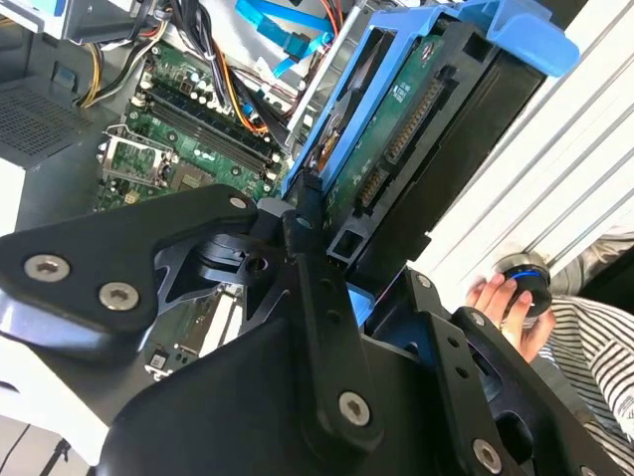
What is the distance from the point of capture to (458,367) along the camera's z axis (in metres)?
0.09

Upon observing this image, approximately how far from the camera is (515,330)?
1.512ft

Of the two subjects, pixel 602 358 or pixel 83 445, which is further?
pixel 602 358

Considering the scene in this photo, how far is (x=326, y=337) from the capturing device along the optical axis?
0.257ft

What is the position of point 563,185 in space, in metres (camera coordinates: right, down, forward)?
(0.277, -0.059, 0.439)

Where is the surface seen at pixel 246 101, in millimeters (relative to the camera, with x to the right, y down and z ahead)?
(-62, -121, 346)

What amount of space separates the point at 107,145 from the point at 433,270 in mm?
405

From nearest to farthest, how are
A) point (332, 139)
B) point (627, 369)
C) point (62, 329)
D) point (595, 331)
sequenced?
1. point (62, 329)
2. point (332, 139)
3. point (627, 369)
4. point (595, 331)

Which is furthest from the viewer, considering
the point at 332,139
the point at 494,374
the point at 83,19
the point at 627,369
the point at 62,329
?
the point at 627,369

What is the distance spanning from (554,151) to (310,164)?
13.65 inches

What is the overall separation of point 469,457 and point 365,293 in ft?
0.22

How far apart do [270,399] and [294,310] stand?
0.02m

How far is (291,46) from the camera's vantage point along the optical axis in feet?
0.64

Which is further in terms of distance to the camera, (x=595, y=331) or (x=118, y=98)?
(x=595, y=331)

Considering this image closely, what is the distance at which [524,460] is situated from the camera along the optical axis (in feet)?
0.30

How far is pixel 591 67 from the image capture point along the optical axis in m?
0.38

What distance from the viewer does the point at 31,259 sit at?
6.7 centimetres

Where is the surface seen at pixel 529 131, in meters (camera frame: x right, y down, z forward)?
(0.224, -0.112, 0.411)

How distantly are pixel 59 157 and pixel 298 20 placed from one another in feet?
0.76

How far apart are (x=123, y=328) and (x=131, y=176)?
412mm

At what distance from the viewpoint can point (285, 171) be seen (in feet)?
1.42

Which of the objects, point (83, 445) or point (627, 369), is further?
point (627, 369)

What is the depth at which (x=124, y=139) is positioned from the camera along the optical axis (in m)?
0.40
